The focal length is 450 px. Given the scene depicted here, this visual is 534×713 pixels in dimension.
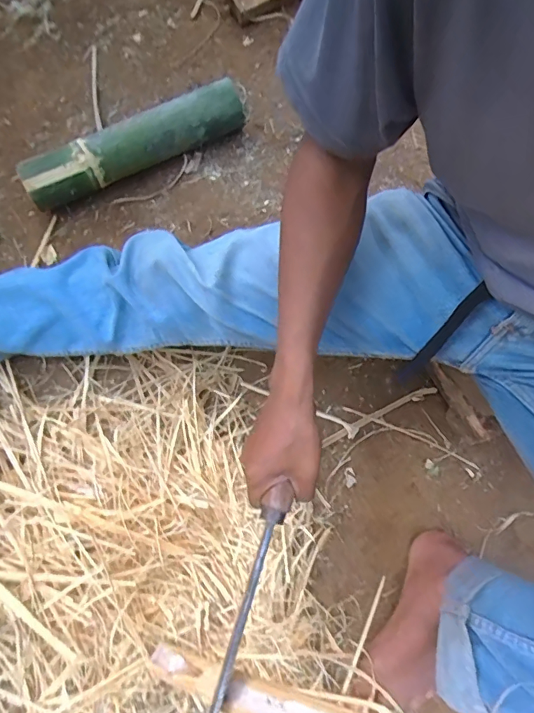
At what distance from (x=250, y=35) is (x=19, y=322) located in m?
0.710

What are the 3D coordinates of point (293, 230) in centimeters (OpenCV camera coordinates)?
(2.3, -11.0, 39.1)

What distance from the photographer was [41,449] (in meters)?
0.599

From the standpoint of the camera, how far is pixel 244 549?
58.5 cm

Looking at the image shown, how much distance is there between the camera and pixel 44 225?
30.08 inches

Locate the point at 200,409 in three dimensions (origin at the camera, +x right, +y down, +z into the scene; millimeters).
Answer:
(-92, 72, 618)

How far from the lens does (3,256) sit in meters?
0.760

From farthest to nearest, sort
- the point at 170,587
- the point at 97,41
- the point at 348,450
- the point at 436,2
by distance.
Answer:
the point at 97,41
the point at 348,450
the point at 170,587
the point at 436,2

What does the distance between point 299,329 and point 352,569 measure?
0.374m

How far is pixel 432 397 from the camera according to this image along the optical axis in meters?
0.664

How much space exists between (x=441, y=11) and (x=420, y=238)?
25.6 cm

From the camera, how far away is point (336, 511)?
61.8 cm

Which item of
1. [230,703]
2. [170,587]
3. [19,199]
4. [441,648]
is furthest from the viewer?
[19,199]

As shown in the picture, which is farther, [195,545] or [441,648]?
[195,545]

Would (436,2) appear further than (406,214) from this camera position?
No

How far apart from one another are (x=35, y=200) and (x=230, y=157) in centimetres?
34.0

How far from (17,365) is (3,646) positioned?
1.210 ft

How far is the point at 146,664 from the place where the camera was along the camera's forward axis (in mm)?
543

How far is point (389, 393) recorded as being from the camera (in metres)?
0.670

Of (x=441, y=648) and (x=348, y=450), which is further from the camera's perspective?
(x=348, y=450)

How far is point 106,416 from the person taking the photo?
643 millimetres

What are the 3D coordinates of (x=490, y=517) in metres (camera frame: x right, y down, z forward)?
(0.308, 0.223, 0.623)

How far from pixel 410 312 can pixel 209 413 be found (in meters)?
0.305
